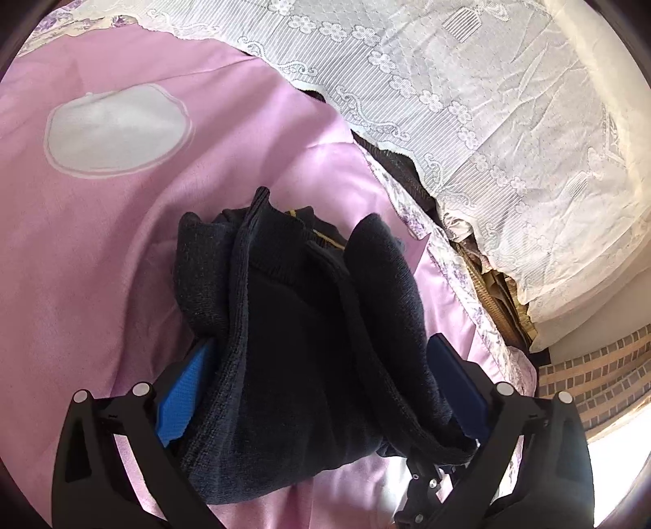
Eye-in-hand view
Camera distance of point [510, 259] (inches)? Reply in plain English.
It's roughly 20.5 in from the lens.
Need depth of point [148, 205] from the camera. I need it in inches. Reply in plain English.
Close to 5.6 in.
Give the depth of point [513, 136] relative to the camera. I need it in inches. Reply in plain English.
Looks like 14.1 in.
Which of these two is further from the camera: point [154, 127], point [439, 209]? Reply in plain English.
Point [439, 209], I'd say.
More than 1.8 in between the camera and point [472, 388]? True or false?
true
